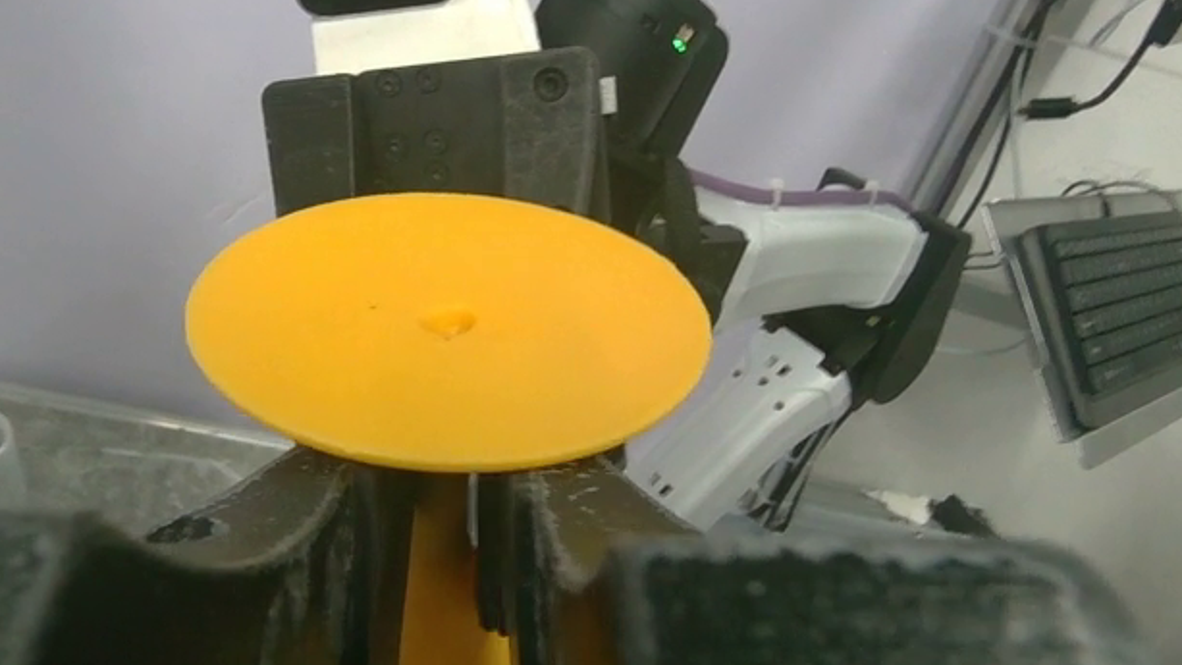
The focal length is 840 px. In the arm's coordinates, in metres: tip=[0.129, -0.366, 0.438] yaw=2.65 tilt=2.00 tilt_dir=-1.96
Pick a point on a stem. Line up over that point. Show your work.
Stem: at (452, 635)
Where the gripper would land: (461, 380)
Offset right in the image ≈ 0.004 m
Offset up in the image ≈ -0.039 m
Image right, in the arm's axes = (cos(yaw), sin(yaw)) = (cos(2.65), sin(2.65)) = (-0.882, 0.472)
Image up, in the arm's axes = (-sin(yaw), cos(yaw)) = (-0.472, -0.882)
Move = offset right · image right + offset up · image up = 0.004 · (-0.882, 0.472) + (-0.039) · (-0.472, -0.882) = (0.015, 0.036) m
New position = tip + move = (0.129, -0.366) + (0.015, 0.036) = (0.144, -0.330) m
Length of the move = √(0.015² + 0.036²) = 0.039 m
Lined up already (within 0.02 m)? 0.039 ≥ 0.02, so no
